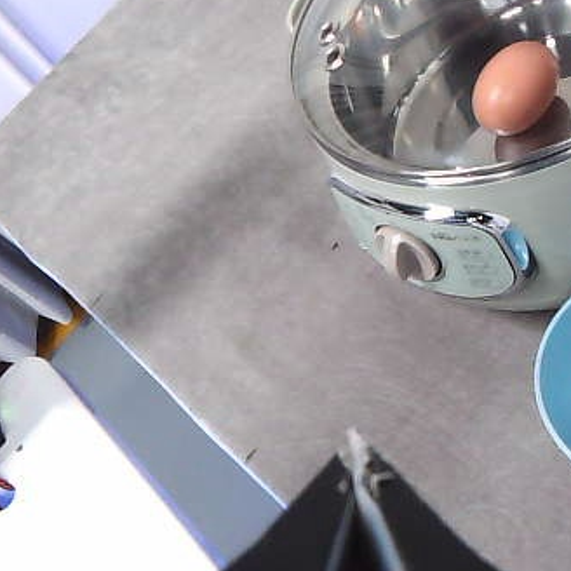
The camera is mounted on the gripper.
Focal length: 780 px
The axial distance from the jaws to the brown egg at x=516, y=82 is 34 cm.
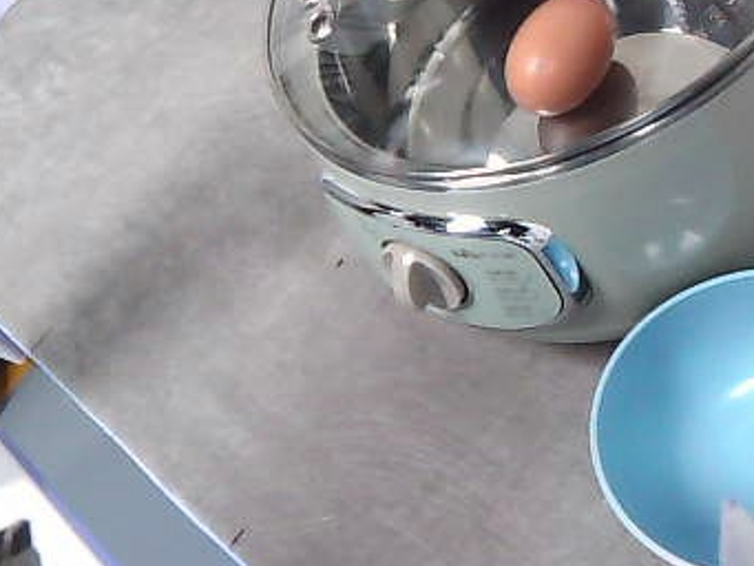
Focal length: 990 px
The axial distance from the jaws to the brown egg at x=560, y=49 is 33 cm.
